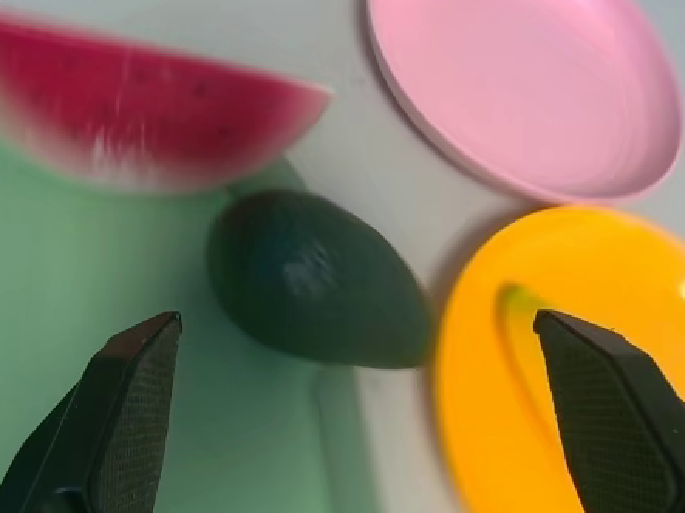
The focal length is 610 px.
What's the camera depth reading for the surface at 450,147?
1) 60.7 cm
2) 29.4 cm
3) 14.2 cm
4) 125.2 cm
2

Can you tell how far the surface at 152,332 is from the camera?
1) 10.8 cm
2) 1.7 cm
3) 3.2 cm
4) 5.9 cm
1

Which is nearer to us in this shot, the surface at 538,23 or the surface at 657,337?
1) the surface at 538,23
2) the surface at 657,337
2

